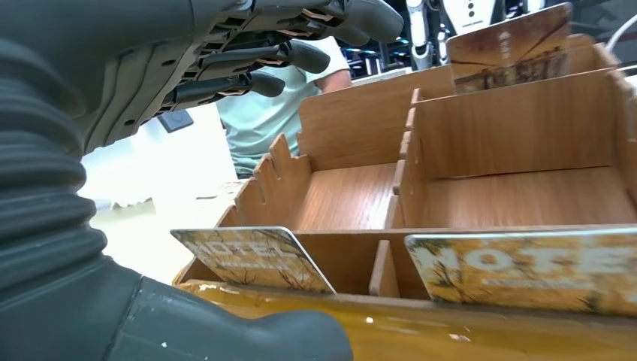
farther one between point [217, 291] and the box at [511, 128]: the box at [511, 128]
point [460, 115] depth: 18.5 centimetres
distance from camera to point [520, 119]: 17.4 centimetres
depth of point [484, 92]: 17.7 centimetres
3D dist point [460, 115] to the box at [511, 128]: 2.8 centimetres
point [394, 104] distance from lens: 22.4 centimetres
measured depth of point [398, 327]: 10.1 centimetres
